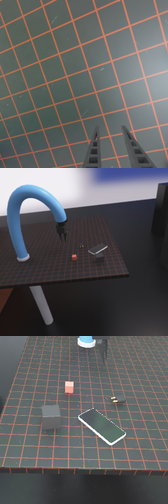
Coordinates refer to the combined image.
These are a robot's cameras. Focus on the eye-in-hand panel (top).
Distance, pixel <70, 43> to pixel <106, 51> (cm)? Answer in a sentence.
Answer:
distance from pixel <70, 43> to pixel <106, 51> is roughly 6.2 cm
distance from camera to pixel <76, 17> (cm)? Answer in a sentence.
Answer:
The depth of pixel <76, 17> is 21.6 cm.
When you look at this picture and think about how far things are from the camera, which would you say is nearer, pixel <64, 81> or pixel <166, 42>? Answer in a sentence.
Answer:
Of pixel <166, 42> and pixel <64, 81>, the one nearer the lens is pixel <166, 42>.
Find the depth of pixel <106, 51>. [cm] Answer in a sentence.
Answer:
From where the picture was taken, pixel <106, 51> is about 20.9 cm away.
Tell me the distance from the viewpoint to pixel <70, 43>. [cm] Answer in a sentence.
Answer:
Looking through the camera, pixel <70, 43> is about 22.4 cm away.
